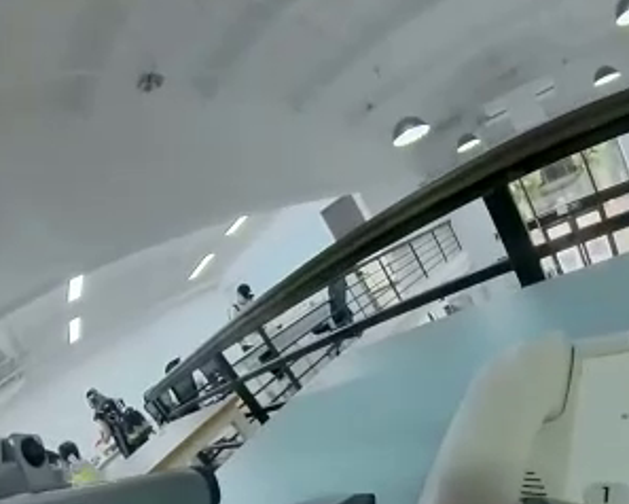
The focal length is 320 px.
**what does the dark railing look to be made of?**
Probably dark-painted metal

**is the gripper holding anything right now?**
I can't see it holding anything in this view.

**Need depth of the surface at (x=342, y=98) from the camera. Measure in meters. No need to be exact.**
5.0

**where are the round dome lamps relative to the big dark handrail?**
The dome lamps hang from the ceiling above the handrail.

**For this photo, is the railing at pixel (x=625, y=123) or the surface at (x=189, y=439) closer to the camera?**
railing at pixel (x=625, y=123)

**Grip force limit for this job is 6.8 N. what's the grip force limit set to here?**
The grip force limit is 6.8 N.

**Which is further off, the surface at (x=206, y=98) or the surface at (x=515, y=94)?**
surface at (x=515, y=94)

